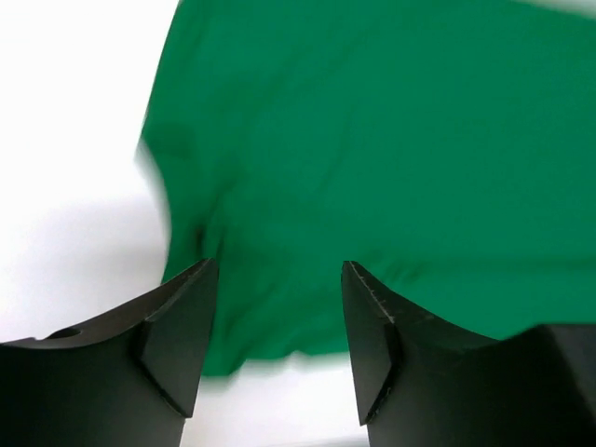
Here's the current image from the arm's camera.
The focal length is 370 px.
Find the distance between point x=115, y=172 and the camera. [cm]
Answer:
26.7
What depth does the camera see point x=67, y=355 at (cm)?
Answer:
5.3
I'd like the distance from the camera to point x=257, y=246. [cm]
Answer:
30.7
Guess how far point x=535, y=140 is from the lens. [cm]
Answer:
33.9
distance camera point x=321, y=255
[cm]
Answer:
32.1
